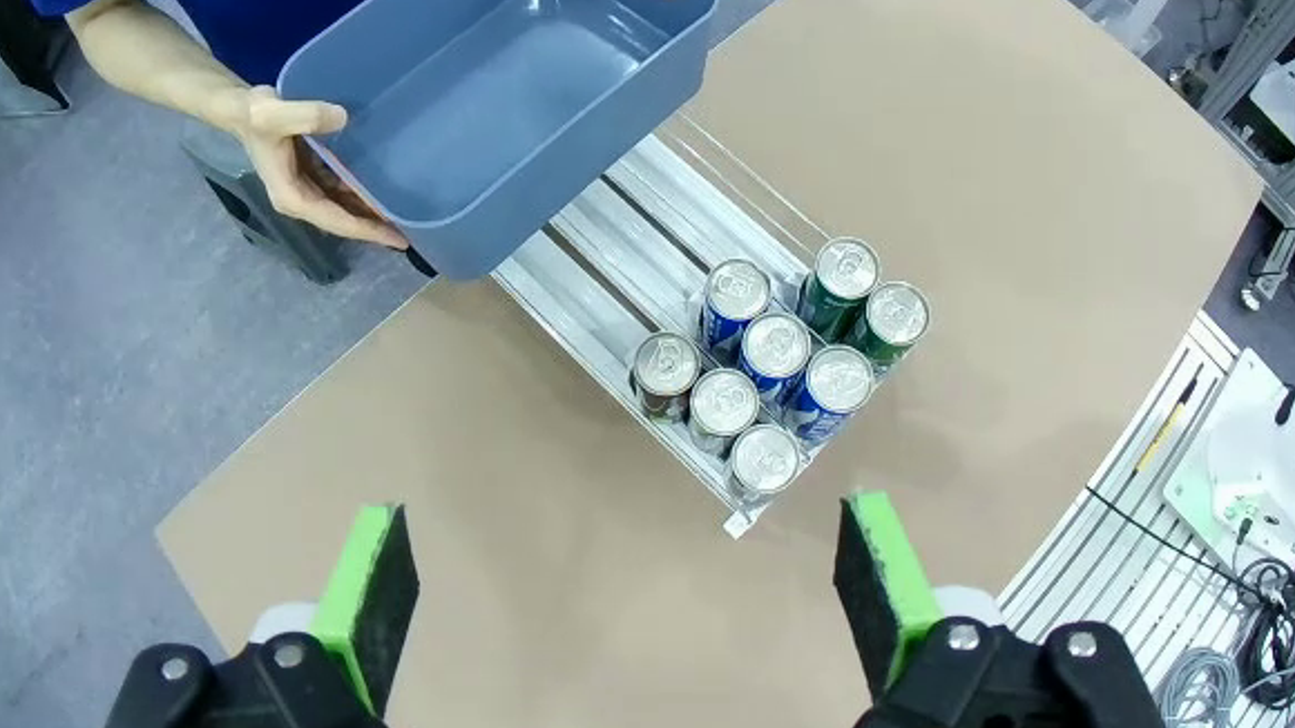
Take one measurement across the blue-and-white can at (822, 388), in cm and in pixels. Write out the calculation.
Physical span ≈ 4.6 cm
Endpoints: (806, 372), (849, 415)
Apparent span = sqrt((849 - 806)^2 + (415 - 372)^2) = 61 px
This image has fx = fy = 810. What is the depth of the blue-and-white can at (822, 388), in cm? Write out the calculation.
Depth = focal length * physical span / apparent span = 810 * 4.6 / 61 = 61.1 cm
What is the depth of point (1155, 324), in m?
0.719
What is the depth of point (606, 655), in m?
0.643
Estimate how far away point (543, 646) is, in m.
0.648
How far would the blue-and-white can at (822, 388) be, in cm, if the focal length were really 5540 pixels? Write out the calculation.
Depth = focal length * physical span / apparent span = 5540 * 4.6 / 61 = 417.8 cm
